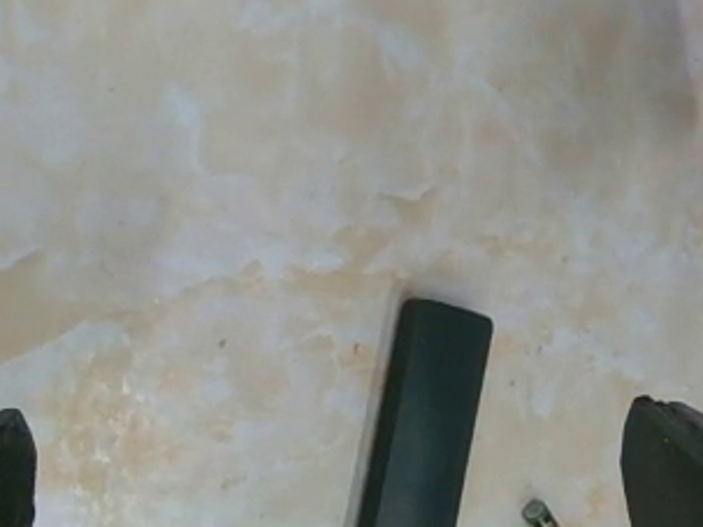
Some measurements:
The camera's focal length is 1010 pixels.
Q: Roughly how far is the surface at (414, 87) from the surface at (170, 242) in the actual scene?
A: about 4.4 inches
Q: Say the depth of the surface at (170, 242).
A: about 12.1 inches
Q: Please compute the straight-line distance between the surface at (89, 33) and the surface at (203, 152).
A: about 1.9 inches
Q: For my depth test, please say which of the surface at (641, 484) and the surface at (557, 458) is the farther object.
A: the surface at (557, 458)
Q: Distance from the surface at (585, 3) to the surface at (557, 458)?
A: about 7.3 inches
